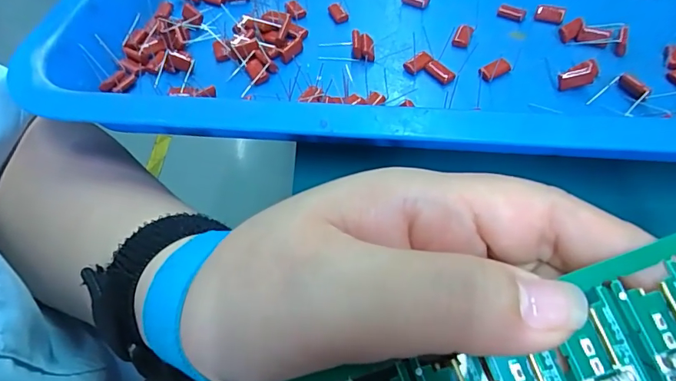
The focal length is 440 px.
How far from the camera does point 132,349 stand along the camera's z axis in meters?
0.151

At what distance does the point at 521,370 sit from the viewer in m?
0.103

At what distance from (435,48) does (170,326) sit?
0.200m

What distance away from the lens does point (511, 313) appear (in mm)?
93

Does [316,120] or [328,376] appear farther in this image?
[316,120]

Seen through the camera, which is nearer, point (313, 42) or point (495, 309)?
point (495, 309)

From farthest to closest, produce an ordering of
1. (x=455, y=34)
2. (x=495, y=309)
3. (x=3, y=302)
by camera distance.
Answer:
(x=455, y=34)
(x=3, y=302)
(x=495, y=309)

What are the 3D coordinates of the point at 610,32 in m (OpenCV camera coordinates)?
(0.149, -0.086, 0.242)

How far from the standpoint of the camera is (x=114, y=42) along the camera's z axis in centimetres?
25.4

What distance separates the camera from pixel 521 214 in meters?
0.110

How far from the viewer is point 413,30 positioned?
0.261 meters

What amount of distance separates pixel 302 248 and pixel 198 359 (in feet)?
0.151

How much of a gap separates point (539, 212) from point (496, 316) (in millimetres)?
33

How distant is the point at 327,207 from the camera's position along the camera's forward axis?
0.110 m

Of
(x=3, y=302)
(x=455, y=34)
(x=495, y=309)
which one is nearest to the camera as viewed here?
(x=495, y=309)

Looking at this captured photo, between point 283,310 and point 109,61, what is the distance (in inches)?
8.42

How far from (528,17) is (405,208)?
0.686 ft

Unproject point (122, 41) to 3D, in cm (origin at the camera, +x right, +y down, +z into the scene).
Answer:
(-12.6, -8.8, 26.0)

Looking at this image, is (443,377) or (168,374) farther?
(168,374)

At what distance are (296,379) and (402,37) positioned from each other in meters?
0.208

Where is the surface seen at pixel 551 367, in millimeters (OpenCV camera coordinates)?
(49, 41, 103)

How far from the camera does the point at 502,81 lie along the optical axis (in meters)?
0.237

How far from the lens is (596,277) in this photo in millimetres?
105
